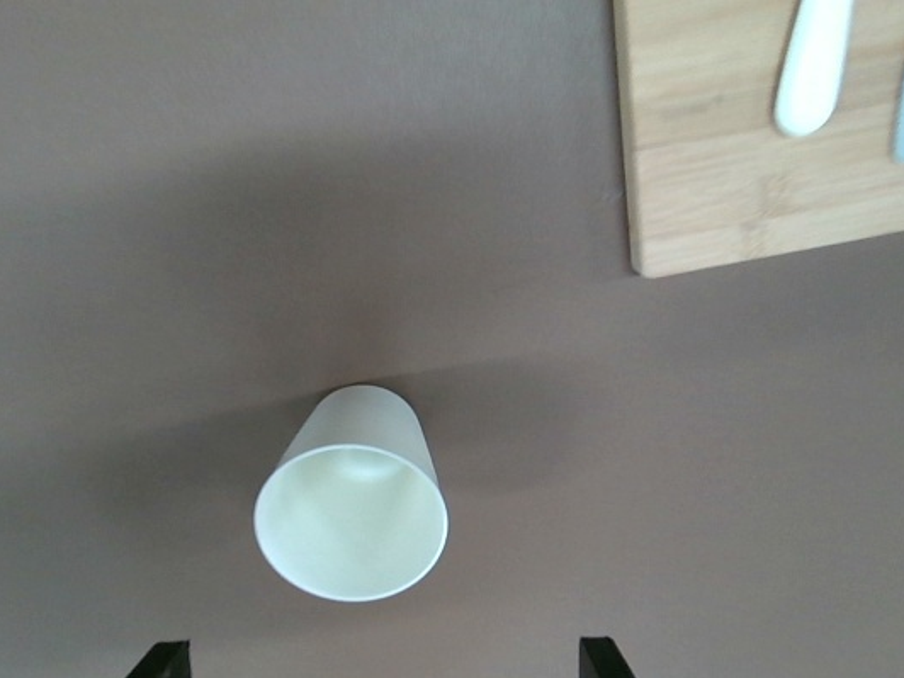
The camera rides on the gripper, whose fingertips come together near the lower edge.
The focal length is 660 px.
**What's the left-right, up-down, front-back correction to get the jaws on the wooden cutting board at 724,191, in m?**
0.135 m to the right, 0.137 m up and 0.122 m forward in the hand's frame.

